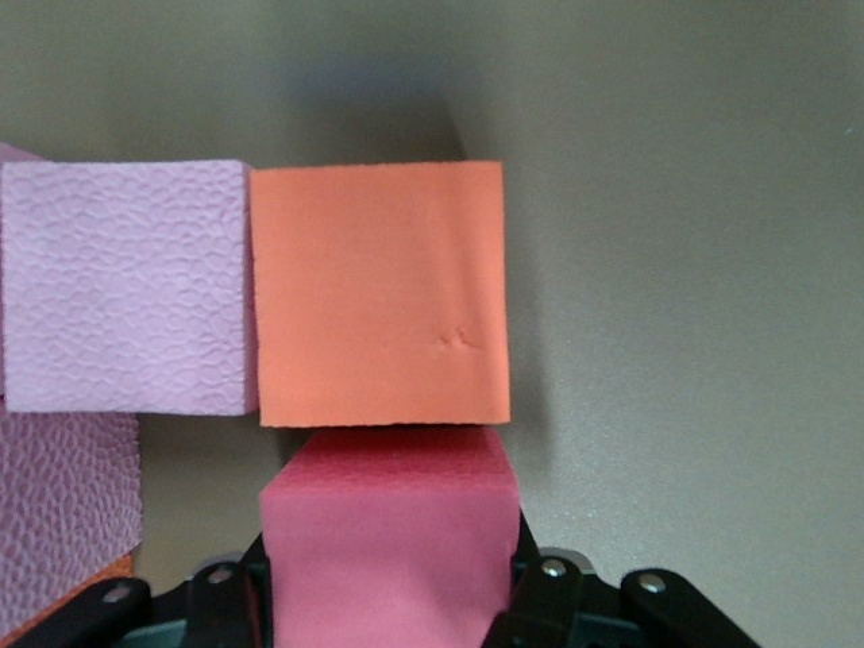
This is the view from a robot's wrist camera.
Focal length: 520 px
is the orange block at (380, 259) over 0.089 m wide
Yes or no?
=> no
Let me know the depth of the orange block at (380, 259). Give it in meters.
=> about 0.121 m
